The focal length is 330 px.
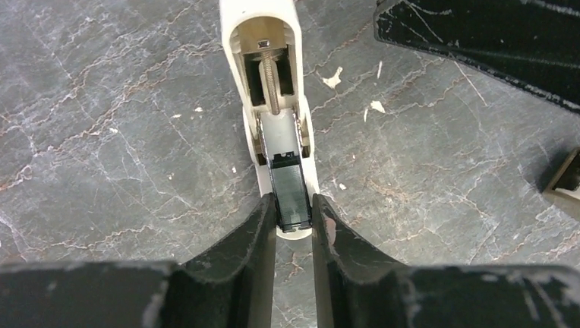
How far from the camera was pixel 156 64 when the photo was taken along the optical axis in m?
0.151

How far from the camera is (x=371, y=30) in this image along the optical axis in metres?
0.152

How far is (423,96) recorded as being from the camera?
0.514 feet

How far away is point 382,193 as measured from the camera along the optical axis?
163 millimetres

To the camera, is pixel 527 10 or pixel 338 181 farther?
pixel 338 181

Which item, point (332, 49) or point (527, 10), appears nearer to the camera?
point (527, 10)

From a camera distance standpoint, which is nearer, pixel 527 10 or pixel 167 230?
pixel 527 10

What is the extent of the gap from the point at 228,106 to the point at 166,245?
0.245ft

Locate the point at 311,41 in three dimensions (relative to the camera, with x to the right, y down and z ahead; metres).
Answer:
(0.010, -0.057, 0.151)

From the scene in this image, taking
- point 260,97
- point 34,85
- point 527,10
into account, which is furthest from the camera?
point 34,85

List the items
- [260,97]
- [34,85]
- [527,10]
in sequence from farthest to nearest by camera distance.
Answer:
[34,85]
[260,97]
[527,10]

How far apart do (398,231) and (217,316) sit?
0.137 metres

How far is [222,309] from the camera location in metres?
0.047

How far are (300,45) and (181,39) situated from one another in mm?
76

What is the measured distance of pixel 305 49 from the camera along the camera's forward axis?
152mm

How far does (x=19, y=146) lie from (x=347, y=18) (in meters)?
0.163

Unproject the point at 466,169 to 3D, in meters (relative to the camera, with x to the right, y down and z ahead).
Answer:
(0.089, 0.003, 0.162)

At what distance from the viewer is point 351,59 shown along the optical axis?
153 millimetres

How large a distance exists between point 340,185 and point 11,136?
0.509 ft

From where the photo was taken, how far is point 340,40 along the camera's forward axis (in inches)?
5.98

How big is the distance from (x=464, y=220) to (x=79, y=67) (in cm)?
20.0

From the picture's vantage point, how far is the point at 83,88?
151 mm

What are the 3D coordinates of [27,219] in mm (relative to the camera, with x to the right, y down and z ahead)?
(-125, 27, 158)
